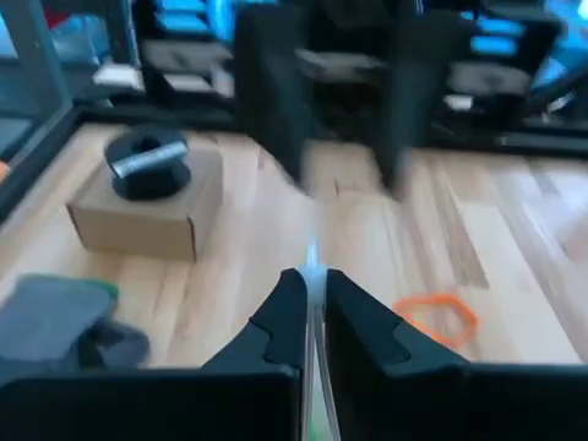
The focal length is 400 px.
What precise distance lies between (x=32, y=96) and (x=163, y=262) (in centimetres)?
101.6

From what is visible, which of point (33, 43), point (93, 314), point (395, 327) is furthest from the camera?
point (33, 43)

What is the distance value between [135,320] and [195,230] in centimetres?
8.3

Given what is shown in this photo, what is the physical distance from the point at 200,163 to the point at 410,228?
0.707 ft

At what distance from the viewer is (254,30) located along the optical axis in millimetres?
150

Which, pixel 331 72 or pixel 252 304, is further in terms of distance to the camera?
pixel 252 304

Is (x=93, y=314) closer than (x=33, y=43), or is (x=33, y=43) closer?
(x=93, y=314)

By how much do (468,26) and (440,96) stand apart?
2.9cm

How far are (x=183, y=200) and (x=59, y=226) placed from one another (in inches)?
5.27

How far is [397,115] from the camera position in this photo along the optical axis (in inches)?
5.33

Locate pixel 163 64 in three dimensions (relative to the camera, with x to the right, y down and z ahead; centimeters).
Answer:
(-6.0, -7.1, 17.8)

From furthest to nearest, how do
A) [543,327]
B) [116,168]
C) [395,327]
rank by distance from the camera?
1. [543,327]
2. [116,168]
3. [395,327]

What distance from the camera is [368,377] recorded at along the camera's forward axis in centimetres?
6.3

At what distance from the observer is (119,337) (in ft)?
0.885

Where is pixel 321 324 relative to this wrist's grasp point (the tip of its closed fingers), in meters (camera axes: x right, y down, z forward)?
(0.001, 0.004, -0.019)

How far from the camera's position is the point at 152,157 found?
312 millimetres

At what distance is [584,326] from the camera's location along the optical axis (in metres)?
0.329

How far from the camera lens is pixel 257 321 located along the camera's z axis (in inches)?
2.89

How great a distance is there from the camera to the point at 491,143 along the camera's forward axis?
0.512 metres

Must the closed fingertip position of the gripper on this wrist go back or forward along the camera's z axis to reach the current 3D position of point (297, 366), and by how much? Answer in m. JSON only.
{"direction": "back", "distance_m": 0.051}

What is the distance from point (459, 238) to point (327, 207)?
13.3 centimetres

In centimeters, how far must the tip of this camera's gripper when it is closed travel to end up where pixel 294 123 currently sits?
5.5

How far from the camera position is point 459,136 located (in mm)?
507

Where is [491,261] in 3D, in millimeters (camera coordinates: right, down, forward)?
(184, 38, 376)

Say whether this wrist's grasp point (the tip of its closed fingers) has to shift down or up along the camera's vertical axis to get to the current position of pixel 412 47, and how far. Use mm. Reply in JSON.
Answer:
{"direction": "up", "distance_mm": 86}

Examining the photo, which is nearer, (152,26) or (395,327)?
(395,327)

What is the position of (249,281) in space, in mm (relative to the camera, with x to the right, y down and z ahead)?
(-38, 52, 336)
